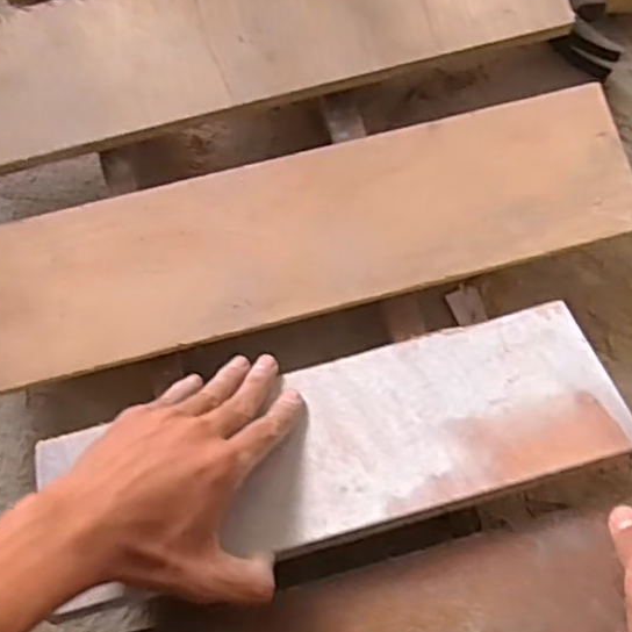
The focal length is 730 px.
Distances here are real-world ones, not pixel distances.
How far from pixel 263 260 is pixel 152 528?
0.196 metres

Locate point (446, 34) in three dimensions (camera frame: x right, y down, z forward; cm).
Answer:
(9.5, -20.5, 53.4)

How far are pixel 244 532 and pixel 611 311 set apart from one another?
32.0 cm

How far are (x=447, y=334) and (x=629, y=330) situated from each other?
156 mm

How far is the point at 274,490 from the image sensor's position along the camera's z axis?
0.440 meters

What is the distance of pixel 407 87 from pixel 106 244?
26.5 centimetres

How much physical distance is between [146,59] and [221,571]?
0.351m

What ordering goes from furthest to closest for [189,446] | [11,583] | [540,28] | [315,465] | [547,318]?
[540,28] > [547,318] > [315,465] > [189,446] > [11,583]

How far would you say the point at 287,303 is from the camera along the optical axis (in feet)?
1.627

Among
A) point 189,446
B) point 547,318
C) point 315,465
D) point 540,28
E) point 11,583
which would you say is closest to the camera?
point 11,583

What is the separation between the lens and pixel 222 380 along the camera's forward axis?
1.547ft

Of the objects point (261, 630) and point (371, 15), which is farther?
point (371, 15)

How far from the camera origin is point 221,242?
49.6cm

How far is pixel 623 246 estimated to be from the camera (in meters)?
0.565

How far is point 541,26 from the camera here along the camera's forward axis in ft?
1.779

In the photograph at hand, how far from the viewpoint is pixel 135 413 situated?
42.1cm

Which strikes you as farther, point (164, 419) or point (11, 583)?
point (164, 419)

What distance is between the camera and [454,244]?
0.511 meters

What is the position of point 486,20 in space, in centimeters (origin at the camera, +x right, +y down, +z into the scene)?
(12.5, -21.7, 53.8)

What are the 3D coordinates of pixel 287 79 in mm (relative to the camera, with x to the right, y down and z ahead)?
(-21, -170, 524)

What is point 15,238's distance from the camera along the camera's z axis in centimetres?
48.7

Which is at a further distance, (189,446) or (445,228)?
(445,228)

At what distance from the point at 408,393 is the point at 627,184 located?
0.214 m
